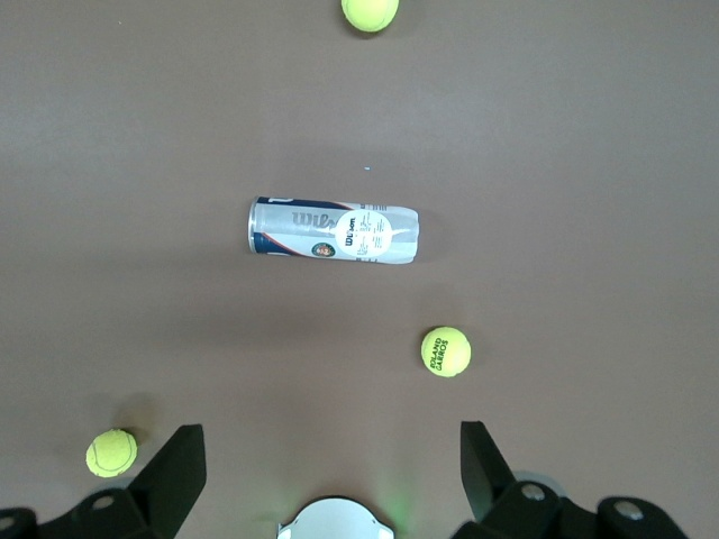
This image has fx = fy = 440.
Looking at the picture, what's the actual width of the can?

7.1 cm

What is the longest measurement of the can?

20.9 cm

Estimate depth: the can.

53.7 cm

